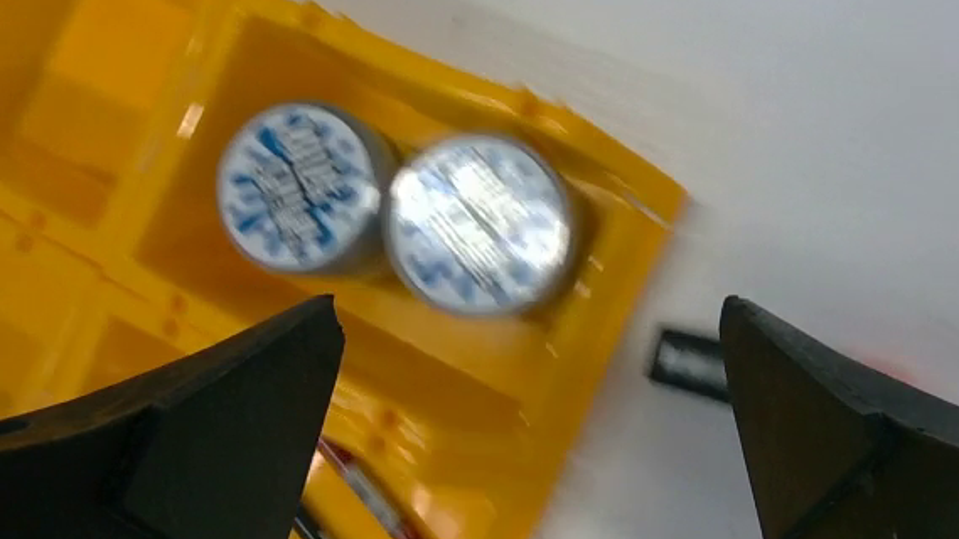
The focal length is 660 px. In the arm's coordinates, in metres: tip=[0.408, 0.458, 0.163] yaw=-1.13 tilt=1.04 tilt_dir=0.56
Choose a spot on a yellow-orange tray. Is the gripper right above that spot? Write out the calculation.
Yellow-orange tray: at (140, 49)
Going straight down, the gripper lands at: (593, 321)
Error right in the image ≈ -0.230 m
Error up in the image ≈ 0.135 m
Image right, in the arm's axes = (cos(yaw), sin(yaw)) = (cos(-1.13), sin(-1.13)) = (0.427, -0.904)
Image up, in the arm's axes = (-sin(yaw), cos(yaw)) = (0.904, 0.427)
Move = error right · image right + error up · image up = -0.230 · (0.427, -0.904) + 0.135 · (0.904, 0.427) = (0.024, 0.266) m
Goal = tip + move = (0.408, 0.458) + (0.024, 0.266) = (0.432, 0.724) m
Length of the move = √(0.024² + 0.266²) = 0.267 m
Lined up (within 0.02 m)? 0.267 ≥ 0.02, so no
